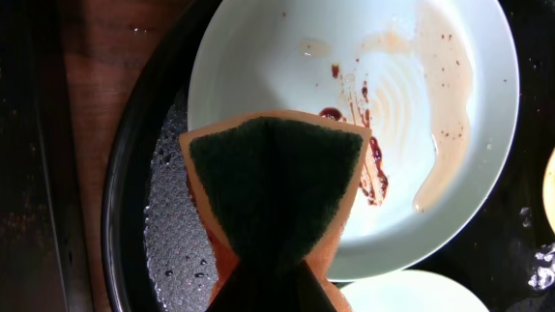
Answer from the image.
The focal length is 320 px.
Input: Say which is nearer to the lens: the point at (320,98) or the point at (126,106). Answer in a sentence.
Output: Of the point at (320,98) and the point at (126,106), the lower depth value goes to the point at (126,106).
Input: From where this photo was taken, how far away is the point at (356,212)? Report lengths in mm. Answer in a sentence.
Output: Judging by eye, the point at (356,212) is 192 mm from the camera.
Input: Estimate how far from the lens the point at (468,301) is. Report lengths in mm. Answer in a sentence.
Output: The distance between the lens and the point at (468,301) is 218 mm.
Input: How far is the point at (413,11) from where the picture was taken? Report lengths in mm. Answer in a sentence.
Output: The point at (413,11) appears at a camera distance of 175 mm.
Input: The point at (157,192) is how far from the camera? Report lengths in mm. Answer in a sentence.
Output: In camera coordinates, the point at (157,192) has a depth of 164 mm.
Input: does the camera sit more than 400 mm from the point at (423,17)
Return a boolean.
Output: false
